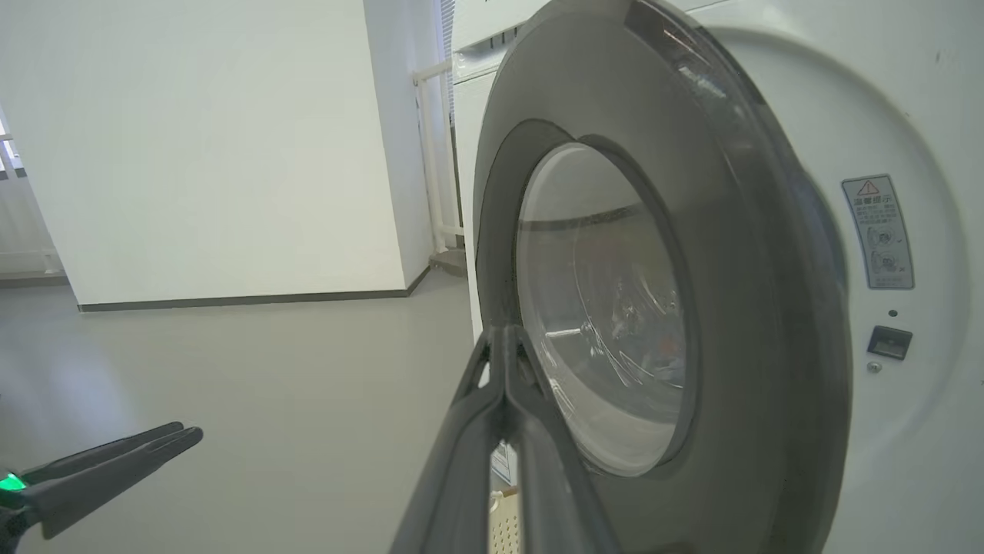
How far from the camera would you say the label sticker seen at <869, 191> is?
(A) 135 mm
(B) 427 mm
(C) 240 mm
C

Actual length of the label sticker seen at <869, 191>, please.
(A) 76 mm
(B) 46 mm
(C) 124 mm
A

